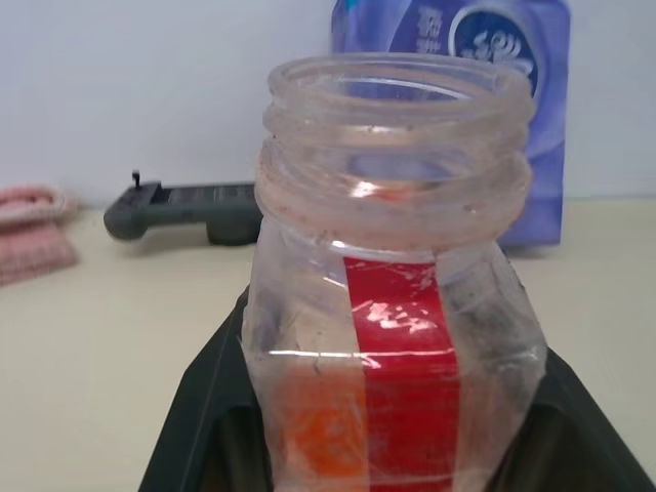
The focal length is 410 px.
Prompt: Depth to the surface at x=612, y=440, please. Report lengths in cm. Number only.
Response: 6.0

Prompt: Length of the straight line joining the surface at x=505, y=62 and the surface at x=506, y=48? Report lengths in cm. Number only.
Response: 1.4

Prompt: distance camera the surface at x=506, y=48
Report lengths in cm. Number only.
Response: 44.0

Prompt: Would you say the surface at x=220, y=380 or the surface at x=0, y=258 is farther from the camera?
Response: surface at x=0, y=258

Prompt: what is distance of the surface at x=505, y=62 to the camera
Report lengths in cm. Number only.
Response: 44.1

